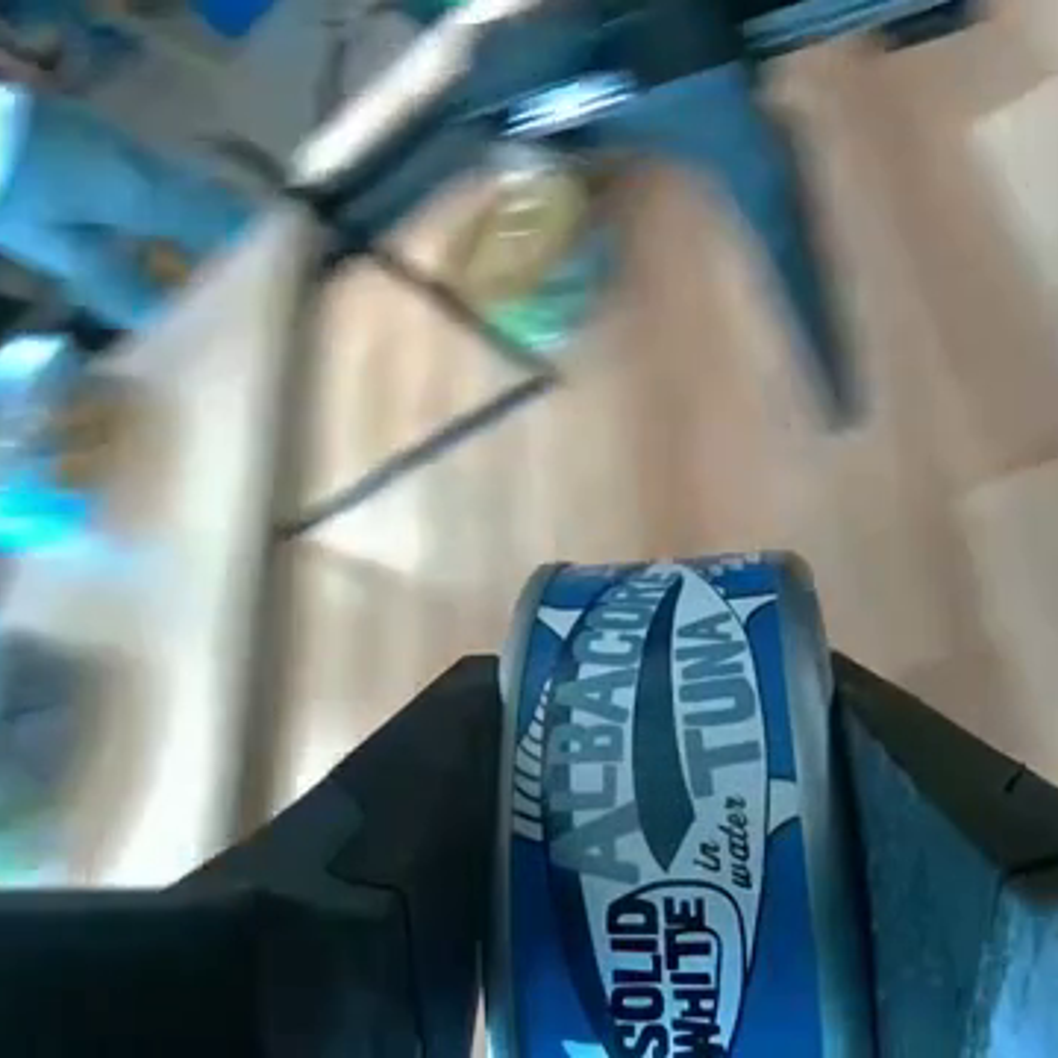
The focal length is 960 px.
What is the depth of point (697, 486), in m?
0.36
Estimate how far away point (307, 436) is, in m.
0.58
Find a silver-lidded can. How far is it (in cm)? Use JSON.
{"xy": [677, 927], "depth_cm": 7.6}
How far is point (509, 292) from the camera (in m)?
0.44
